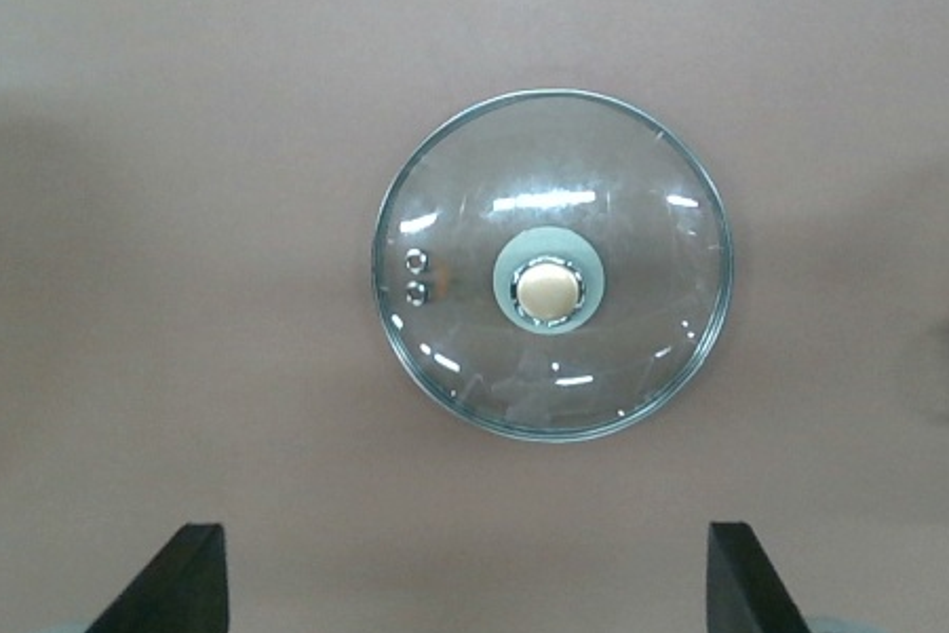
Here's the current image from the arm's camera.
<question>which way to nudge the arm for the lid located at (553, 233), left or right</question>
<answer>right</answer>
